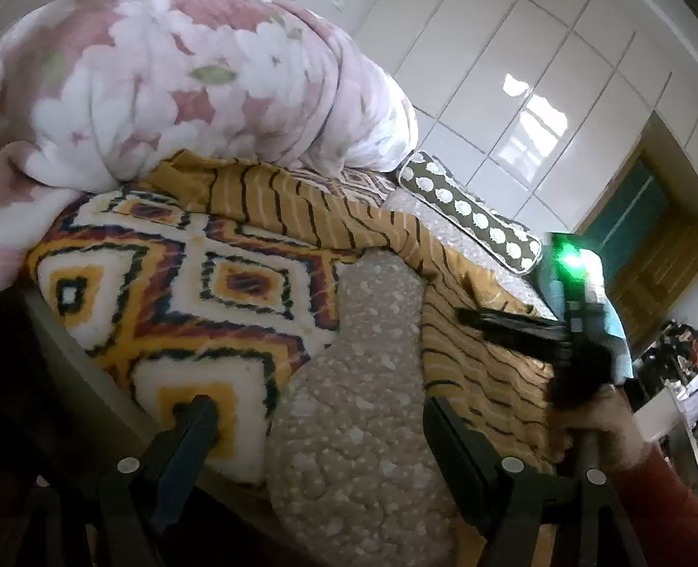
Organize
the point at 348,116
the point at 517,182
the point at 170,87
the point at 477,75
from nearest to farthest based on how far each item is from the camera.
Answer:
1. the point at 170,87
2. the point at 348,116
3. the point at 477,75
4. the point at 517,182

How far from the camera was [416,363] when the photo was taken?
279 millimetres

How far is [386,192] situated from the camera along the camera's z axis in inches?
27.39

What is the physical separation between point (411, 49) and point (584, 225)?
7.056 ft

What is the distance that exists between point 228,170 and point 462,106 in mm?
2109

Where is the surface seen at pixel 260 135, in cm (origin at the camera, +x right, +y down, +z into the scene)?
(-10.5, -18.6, 35.5)

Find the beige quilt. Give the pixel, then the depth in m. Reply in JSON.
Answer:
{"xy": [365, 412], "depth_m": 0.198}

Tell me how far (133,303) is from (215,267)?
0.277ft

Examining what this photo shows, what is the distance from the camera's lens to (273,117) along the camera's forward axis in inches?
13.58

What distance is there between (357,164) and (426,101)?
1.726 meters

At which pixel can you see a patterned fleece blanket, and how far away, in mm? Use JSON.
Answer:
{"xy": [179, 298], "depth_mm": 190}

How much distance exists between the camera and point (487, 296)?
0.485 meters

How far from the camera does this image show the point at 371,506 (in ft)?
0.501

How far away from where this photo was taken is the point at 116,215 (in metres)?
0.212

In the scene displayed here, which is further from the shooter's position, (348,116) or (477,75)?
(477,75)

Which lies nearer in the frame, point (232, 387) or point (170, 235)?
point (232, 387)

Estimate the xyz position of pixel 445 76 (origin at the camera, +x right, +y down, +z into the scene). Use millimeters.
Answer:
(691, -1448, 1814)

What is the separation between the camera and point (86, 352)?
14.6cm

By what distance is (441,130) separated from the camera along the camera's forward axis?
2000mm

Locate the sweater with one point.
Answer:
(474, 329)
